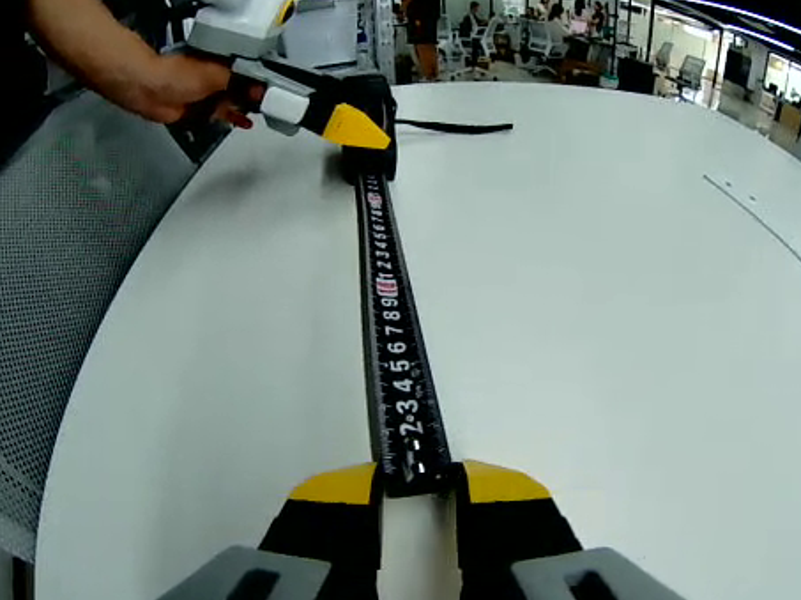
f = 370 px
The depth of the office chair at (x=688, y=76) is 373.6 cm.
